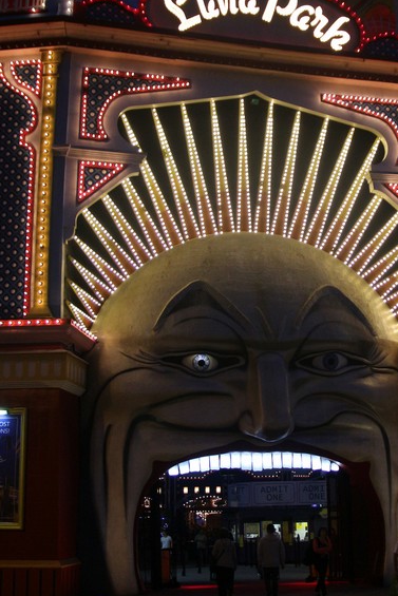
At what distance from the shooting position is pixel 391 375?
15.4 m

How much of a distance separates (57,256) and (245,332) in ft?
12.4

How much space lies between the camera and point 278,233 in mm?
16700

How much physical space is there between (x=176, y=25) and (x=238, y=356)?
290 inches

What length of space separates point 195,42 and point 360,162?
458 cm

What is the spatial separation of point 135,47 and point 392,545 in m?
11.1

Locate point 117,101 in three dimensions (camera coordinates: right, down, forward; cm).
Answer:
(-166, -403, 1607)

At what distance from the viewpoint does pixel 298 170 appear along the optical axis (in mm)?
17282

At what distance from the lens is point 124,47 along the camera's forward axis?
53.0 feet

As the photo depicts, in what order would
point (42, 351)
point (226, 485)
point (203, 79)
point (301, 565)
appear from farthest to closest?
point (226, 485), point (301, 565), point (203, 79), point (42, 351)

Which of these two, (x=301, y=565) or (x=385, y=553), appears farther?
(x=301, y=565)

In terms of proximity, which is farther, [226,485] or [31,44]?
[226,485]

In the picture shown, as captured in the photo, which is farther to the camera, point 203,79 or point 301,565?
point 301,565

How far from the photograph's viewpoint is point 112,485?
14.0 meters

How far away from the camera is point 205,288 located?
14438 millimetres

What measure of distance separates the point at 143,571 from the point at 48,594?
2823 millimetres

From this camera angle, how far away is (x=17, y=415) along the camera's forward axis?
13.8 metres

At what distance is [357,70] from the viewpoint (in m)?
17.3

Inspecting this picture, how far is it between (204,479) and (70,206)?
692 inches

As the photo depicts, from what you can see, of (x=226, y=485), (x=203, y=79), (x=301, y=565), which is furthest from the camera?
(x=226, y=485)

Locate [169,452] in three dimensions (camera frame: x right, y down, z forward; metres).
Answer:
(-0.51, 2.69, 14.08)

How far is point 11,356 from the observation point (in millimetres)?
13916

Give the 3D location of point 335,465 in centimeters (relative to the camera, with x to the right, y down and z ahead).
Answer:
(285, 350, 1655)
